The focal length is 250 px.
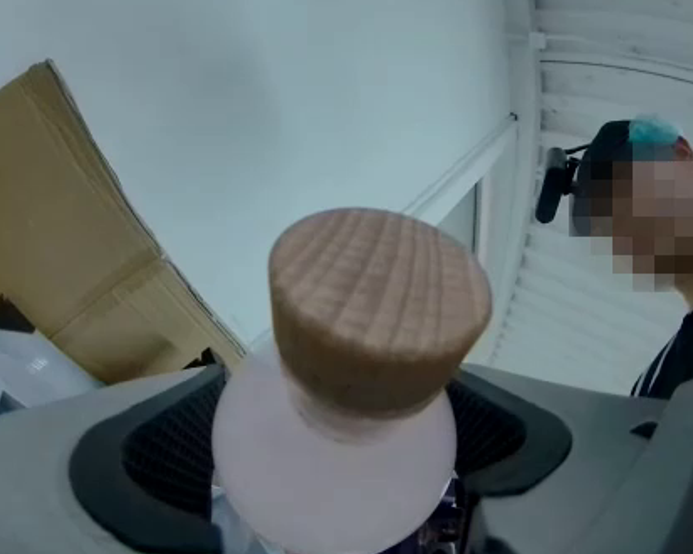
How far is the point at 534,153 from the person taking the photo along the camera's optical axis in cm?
132.2

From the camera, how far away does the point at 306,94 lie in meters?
0.388

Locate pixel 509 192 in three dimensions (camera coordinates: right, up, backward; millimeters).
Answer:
(1146, 563, -1548)

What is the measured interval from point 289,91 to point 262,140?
10.3 cm

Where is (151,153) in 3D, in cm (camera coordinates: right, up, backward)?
(-27.0, 16.4, -26.9)

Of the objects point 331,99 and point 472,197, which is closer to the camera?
point 331,99

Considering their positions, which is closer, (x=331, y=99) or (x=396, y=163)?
(x=331, y=99)

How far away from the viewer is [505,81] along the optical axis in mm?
1018

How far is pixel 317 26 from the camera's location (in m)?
0.335

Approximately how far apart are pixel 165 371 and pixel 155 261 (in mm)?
199

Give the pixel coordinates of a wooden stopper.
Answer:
(380,303)

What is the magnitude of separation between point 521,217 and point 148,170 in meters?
2.100

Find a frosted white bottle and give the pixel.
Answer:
(338, 437)

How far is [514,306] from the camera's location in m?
2.517

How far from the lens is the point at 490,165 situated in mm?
1077

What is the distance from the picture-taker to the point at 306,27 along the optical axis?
323 mm

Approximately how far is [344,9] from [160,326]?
685 mm

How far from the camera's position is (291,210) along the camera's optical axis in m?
0.469
